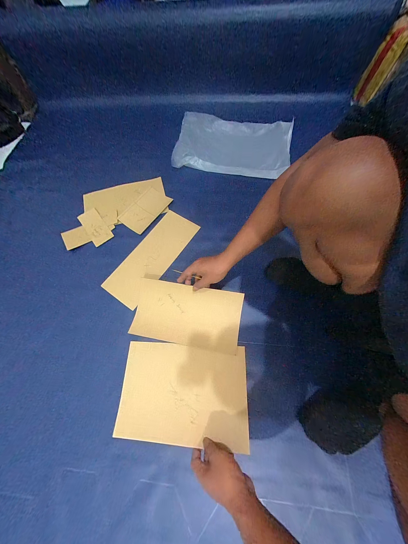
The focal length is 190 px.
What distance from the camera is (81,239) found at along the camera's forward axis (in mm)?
637

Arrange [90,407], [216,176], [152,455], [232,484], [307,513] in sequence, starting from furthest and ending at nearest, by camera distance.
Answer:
[216,176] → [90,407] → [152,455] → [307,513] → [232,484]

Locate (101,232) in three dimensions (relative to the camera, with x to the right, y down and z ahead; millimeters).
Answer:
(-356, -138, 649)

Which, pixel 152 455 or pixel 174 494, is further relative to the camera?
pixel 152 455

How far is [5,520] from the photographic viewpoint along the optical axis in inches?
16.13

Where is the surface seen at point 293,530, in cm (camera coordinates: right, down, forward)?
(17.8, 51.5, 37.2)

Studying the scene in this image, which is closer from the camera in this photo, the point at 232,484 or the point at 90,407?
the point at 232,484

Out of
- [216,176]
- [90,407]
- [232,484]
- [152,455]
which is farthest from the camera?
[216,176]

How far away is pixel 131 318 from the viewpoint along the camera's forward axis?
2.119ft

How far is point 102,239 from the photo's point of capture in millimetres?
641

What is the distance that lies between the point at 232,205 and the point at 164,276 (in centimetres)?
35.6

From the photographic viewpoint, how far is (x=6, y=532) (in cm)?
40.2

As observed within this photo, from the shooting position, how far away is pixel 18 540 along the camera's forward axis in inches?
15.52

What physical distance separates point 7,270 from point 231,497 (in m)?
0.832

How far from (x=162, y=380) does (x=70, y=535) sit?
1.125 feet

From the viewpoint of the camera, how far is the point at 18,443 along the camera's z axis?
1.552ft

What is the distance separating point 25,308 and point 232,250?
2.201ft

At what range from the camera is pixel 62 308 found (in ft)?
2.008

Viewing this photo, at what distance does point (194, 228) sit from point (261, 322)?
14.75 inches

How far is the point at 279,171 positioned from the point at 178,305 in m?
0.617

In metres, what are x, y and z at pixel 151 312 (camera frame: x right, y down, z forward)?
(-0.151, 0.117, 0.534)

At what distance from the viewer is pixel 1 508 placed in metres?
0.417

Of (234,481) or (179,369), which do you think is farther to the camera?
(179,369)
